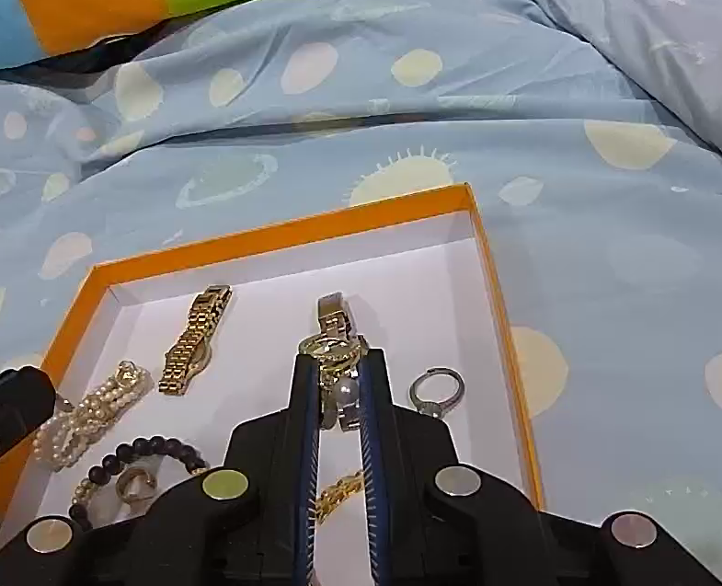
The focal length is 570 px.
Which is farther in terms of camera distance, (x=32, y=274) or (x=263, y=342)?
(x=32, y=274)

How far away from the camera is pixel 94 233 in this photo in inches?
14.73

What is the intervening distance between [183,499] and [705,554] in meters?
0.150

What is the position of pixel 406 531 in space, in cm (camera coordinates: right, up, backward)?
(0.7, -3.4, -7.6)

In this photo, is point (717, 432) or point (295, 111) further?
point (295, 111)

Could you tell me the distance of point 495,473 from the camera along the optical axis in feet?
0.591

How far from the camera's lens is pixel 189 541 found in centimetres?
6.9

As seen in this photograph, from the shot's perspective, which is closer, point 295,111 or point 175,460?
point 175,460

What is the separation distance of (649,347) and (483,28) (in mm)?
272

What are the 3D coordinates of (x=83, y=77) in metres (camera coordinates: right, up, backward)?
(-0.283, 0.213, -0.499)

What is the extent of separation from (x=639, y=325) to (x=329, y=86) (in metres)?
0.267

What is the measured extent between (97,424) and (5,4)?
1.367ft

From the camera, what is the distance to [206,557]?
2.66 inches

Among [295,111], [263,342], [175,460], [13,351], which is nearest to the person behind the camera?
[175,460]

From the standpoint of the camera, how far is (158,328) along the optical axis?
283mm

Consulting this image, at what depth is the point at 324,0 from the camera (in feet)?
1.300

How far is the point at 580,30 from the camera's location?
0.365 m

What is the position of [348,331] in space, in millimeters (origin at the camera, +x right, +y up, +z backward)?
(-5, -16, -241)

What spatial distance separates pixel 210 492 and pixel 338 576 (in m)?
0.110

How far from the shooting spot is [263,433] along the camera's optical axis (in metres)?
0.096

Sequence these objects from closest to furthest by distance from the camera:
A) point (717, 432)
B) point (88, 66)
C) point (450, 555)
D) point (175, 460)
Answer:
point (450, 555), point (717, 432), point (175, 460), point (88, 66)

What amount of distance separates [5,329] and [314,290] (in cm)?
21.9

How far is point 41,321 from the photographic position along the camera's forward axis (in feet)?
1.042
